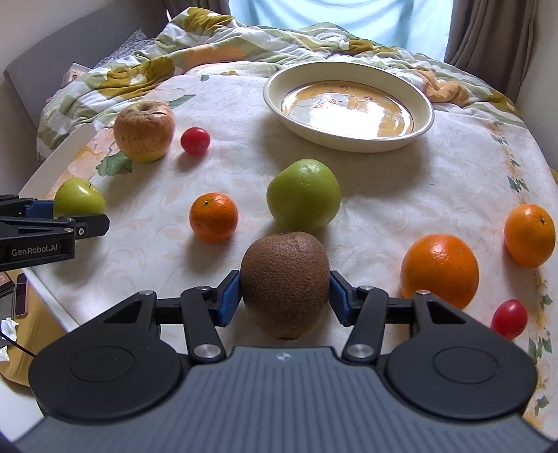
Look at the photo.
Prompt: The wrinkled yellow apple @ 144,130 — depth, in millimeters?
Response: 212 mm.

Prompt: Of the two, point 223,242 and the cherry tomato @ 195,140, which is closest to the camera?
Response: Point 223,242.

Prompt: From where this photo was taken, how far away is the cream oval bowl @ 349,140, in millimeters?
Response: 206 mm.

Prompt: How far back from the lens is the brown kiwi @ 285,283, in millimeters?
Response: 111 mm.

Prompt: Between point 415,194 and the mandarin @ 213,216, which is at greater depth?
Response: Point 415,194.

